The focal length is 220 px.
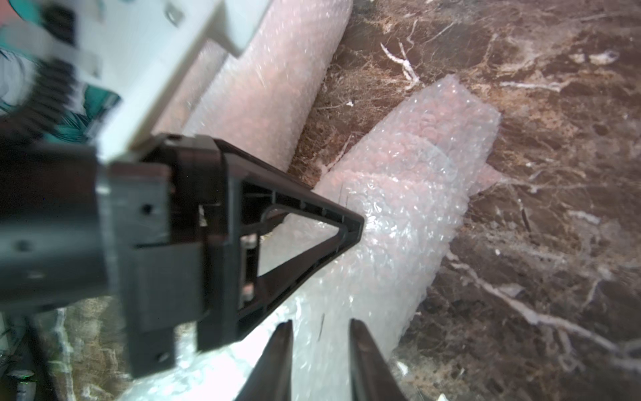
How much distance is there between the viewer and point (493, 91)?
21.3 cm

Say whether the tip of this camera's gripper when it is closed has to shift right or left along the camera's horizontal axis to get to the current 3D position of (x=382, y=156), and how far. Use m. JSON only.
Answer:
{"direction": "right", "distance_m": 0.045}

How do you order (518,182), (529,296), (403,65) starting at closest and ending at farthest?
(529,296), (518,182), (403,65)

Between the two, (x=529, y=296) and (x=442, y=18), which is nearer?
(x=529, y=296)

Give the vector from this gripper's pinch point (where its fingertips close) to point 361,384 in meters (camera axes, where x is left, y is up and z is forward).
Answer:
(-0.013, 0.000, -0.027)

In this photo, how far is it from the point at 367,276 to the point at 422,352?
0.071 metres

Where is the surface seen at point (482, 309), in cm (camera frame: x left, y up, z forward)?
(-11.7, -6.9, 15.8)

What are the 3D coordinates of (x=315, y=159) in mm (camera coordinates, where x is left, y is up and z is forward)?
(2, 48, 257)

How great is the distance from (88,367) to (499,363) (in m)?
0.409

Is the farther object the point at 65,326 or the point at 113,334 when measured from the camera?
the point at 65,326

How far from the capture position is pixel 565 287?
14.8 centimetres

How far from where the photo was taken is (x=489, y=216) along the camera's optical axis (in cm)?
17.7

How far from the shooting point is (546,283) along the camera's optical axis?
15.2cm

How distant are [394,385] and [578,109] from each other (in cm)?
25.6

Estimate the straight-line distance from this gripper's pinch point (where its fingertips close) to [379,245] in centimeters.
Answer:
7.1

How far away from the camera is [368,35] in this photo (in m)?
0.301

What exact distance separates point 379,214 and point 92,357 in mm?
363

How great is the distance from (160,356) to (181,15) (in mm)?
103

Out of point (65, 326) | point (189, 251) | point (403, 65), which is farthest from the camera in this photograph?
point (65, 326)

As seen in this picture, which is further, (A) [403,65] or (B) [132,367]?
(A) [403,65]

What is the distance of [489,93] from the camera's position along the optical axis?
214mm

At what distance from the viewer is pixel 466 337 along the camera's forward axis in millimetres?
156

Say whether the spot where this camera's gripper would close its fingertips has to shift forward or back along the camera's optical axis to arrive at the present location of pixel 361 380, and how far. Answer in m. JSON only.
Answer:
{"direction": "back", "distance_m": 0.027}

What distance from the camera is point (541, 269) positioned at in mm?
155

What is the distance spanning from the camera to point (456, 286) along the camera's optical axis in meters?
0.168

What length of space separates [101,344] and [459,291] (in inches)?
15.26

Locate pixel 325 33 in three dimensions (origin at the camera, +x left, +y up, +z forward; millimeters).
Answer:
(-9, 184, 258)
